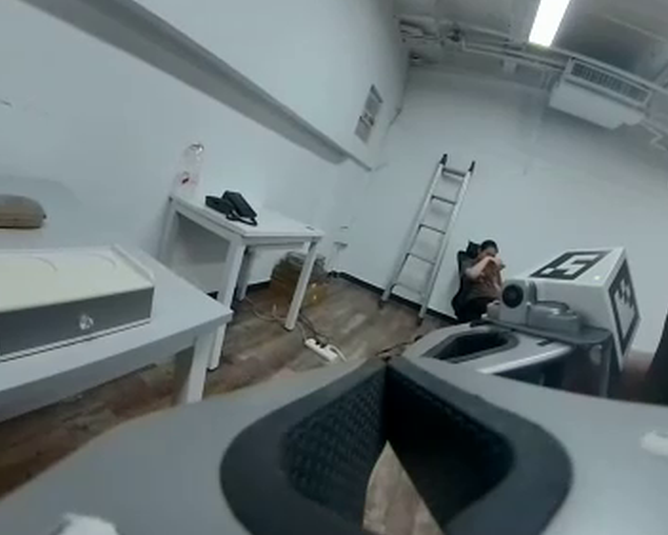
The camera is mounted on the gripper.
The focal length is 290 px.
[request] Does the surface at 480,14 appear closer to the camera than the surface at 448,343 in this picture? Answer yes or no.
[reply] No
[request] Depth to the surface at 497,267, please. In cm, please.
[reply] 239
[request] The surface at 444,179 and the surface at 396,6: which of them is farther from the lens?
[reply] surface at 444,179
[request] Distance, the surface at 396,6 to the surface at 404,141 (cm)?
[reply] 160
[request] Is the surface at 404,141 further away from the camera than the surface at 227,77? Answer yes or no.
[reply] Yes
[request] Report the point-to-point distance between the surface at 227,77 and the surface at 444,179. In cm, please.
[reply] 262
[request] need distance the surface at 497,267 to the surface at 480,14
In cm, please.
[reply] 255
